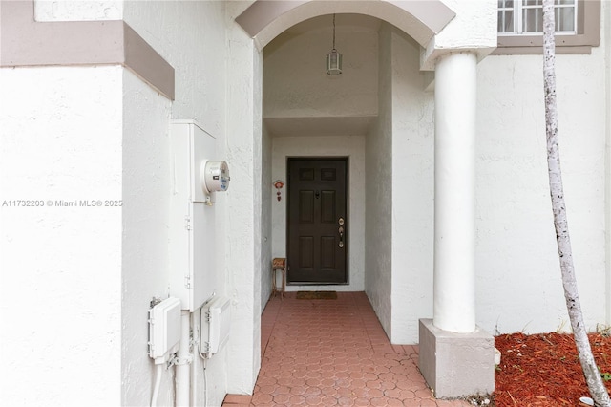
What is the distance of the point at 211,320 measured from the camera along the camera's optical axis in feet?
7.46

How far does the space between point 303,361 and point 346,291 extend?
2.55m

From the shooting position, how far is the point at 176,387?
1998 millimetres

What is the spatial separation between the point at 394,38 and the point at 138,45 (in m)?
3.12

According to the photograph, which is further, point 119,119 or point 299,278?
point 299,278

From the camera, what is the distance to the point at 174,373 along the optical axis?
200cm

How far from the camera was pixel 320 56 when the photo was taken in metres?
4.99

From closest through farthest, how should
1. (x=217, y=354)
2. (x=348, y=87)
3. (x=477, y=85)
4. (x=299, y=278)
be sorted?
(x=217, y=354) < (x=477, y=85) < (x=348, y=87) < (x=299, y=278)

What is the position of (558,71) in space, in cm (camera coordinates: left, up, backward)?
(-282, 147, -389)

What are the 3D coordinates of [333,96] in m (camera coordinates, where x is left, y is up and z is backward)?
(-0.39, 1.48, -4.84)

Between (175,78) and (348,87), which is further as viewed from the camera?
(348,87)

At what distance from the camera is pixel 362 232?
5.88 m

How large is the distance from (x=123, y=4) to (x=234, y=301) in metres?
2.17

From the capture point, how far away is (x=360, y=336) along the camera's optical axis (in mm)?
4004

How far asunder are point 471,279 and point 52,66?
9.95ft

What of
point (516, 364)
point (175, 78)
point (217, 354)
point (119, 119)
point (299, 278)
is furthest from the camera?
point (299, 278)

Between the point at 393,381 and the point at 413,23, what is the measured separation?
305 centimetres

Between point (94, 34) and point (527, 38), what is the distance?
14.1ft

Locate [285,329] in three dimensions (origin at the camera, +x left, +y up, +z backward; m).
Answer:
(0.24, -1.52, -4.21)

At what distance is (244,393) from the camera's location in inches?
113

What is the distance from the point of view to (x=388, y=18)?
3090 mm

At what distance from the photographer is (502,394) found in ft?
8.98

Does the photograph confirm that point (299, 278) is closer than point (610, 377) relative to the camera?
No
